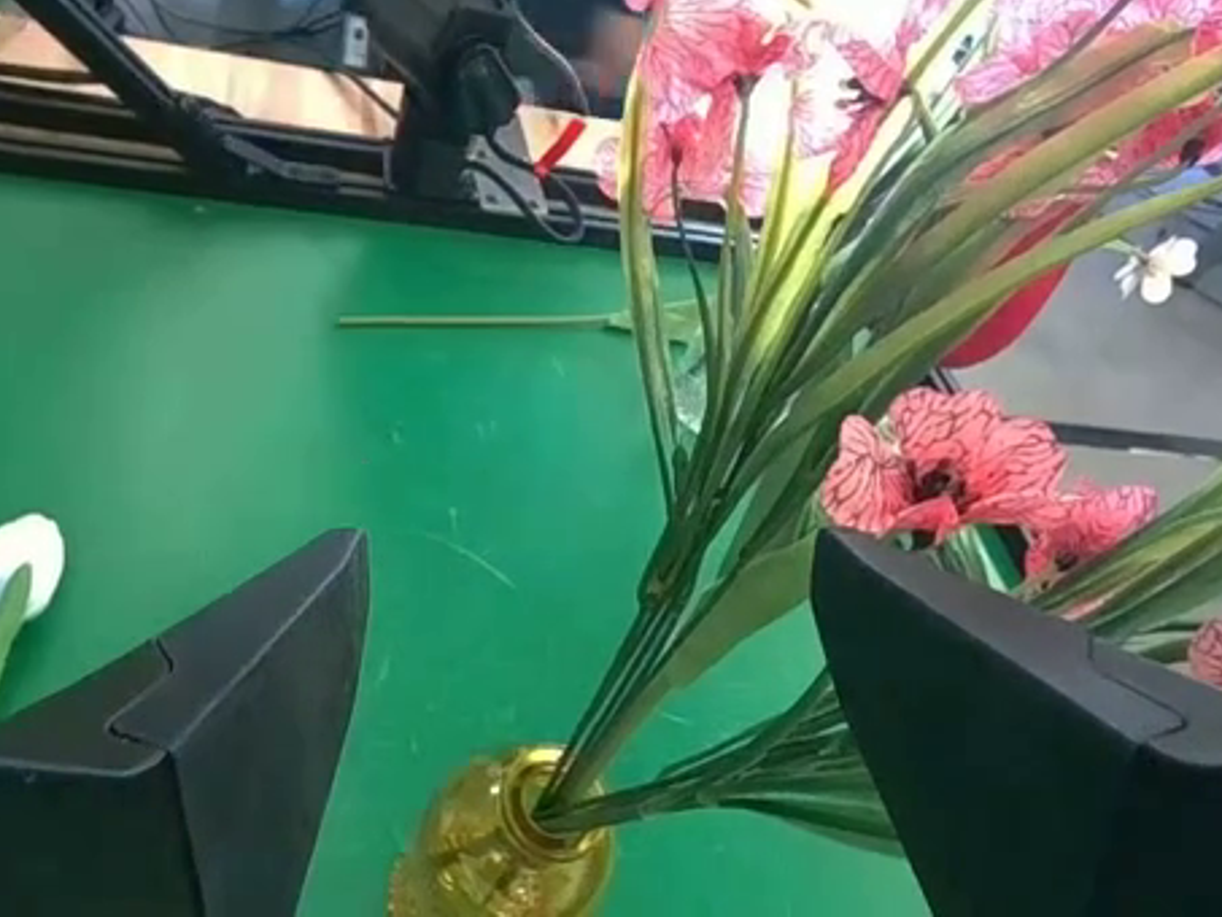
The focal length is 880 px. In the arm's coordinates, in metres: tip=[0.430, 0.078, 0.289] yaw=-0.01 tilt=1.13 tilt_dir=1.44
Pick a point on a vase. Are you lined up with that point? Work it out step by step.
Vase: pixel (484, 867)
Spot straight below the gripper: below the picture
Offset right in the picture: about 0.024 m
Offset up in the picture: about 0.021 m
Picture right, in the arm's axes = (cos(yaw), sin(yaw)) = (cos(-0.01), sin(-0.01)) = (1.000, -0.010)
Picture up, in the arm's axes = (-sin(yaw), cos(yaw)) = (0.010, 1.000)
Move = offset right * picture right + offset up * picture up = 0.024 * (1.000, -0.010) + 0.021 * (0.010, 1.000) = (0.024, 0.021) m
New position = tip + move = (0.430, 0.078) + (0.024, 0.021) = (0.454, 0.099) m
Length of the move = sqrt(0.024^2 + 0.021^2) = 0.032 m
Lined up (within 0.02 m)? 0.032 >= 0.02, so no
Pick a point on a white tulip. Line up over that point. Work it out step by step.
White tulip: pixel (22, 543)
Spot straight below the gripper: below the picture
Offset right in the picture: about -0.160 m
Offset up in the picture: about 0.143 m
Picture right, in the arm's axes = (cos(yaw), sin(yaw)) = (cos(-0.01), sin(-0.01)) = (1.000, -0.010)
Picture up, in the arm's axes = (-sin(yaw), cos(yaw)) = (0.010, 1.000)
Move = offset right * picture right + offset up * picture up = -0.160 * (1.000, -0.010) + 0.143 * (0.010, 1.000) = (-0.159, 0.145) m
New position = tip + move = (0.430, 0.078) + (-0.159, 0.145) = (0.271, 0.223) m
Length of the move = sqrt((-0.159)^2 + 0.145^2) = 0.215 m
Lined up before the move (within 0.02 m)? 0.215 >= 0.02, so no
